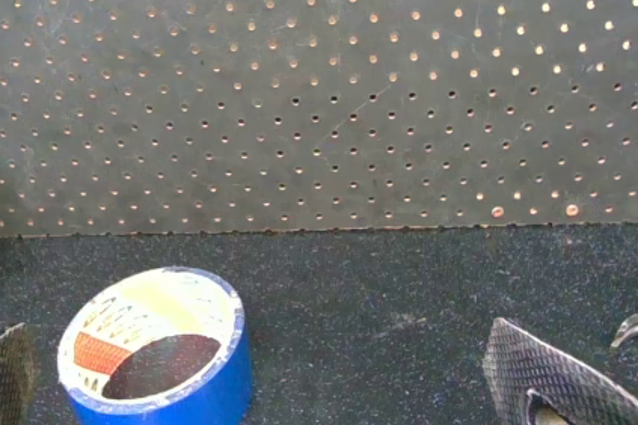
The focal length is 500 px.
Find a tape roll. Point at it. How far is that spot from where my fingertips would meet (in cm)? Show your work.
Where the fingertips would meet: at (261, 329), depth ≈ 9.9 cm
Tape roll: at (153, 348), depth ≈ 28.9 cm
Forward = object depth − fingertip depth = 28.9 − 9.9 = 19.0 cm
Right of the fingertips ≈ -6.3 cm
Down from the fingertips ≈ 7.0 cm
Total distance = √(forward² + right² + down²) = √(19.0² + (-6.3)² + 7.0²) = 21.2 cm
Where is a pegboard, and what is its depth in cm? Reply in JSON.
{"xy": [391, 65], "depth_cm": 31.2}
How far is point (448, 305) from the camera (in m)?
0.300
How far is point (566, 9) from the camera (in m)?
0.286
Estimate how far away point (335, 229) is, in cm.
37.4
